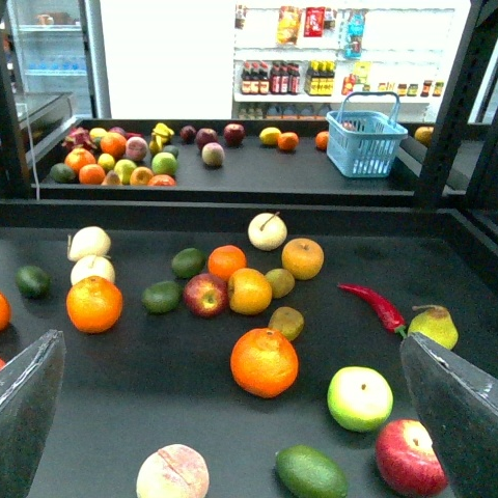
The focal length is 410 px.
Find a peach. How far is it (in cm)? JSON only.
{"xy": [172, 471], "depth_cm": 44.6}
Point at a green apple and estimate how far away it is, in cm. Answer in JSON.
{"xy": [360, 396], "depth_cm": 53.8}
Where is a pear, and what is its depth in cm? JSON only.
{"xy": [433, 326], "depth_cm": 66.2}
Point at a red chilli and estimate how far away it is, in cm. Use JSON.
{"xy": [388, 313], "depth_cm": 74.6}
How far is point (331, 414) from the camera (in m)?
0.582
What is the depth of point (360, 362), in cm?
67.1
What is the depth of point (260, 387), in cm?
58.1
